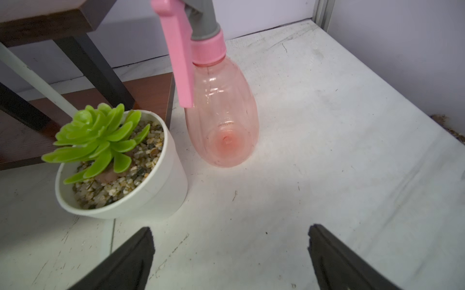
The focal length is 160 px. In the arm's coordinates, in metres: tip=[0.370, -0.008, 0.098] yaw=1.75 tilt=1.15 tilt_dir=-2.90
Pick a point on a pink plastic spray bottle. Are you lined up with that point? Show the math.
Pink plastic spray bottle: pixel (223, 126)
Going straight down, the gripper lands at: (241, 254)
Offset right in the picture ≈ -0.008 m
Offset up in the picture ≈ 0.090 m
Picture right, in the arm's axes = (cos(yaw), sin(yaw)) = (cos(1.75), sin(1.75)) = (-0.178, 0.984)
Picture up, in the arm's axes = (-sin(yaw), cos(yaw)) = (-0.984, -0.178)
Move = offset right · picture right + offset up · picture up = -0.008 · (-0.178, 0.984) + 0.090 · (-0.984, -0.178) = (-0.087, -0.024) m
Goal = tip + move = (0.370, -0.008) + (-0.087, -0.024) = (0.283, -0.032) m
Length of the move = √((-0.087)² + (-0.024)²) = 0.090 m
Lined up (within 0.02 m)? 0.090 ≥ 0.02, so no
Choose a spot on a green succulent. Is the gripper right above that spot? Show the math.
Green succulent: pixel (150, 191)
Going straight down, the gripper lands at: (241, 254)
Offset right in the picture ≈ -0.062 m
Offset up in the picture ≈ 0.028 m
Picture right, in the arm's axes = (cos(yaw), sin(yaw)) = (cos(1.75), sin(1.75)) = (-0.178, 0.984)
Picture up, in the arm's axes = (-sin(yaw), cos(yaw)) = (-0.984, -0.178)
Move = offset right · picture right + offset up · picture up = -0.062 · (-0.178, 0.984) + 0.028 · (-0.984, -0.178) = (-0.017, -0.066) m
Goal = tip + move = (0.370, -0.008) + (-0.017, -0.066) = (0.353, -0.074) m
Length of the move = √((-0.017)² + (-0.066)²) = 0.068 m
Lined up (within 0.02 m)? 0.068 ≥ 0.02, so no
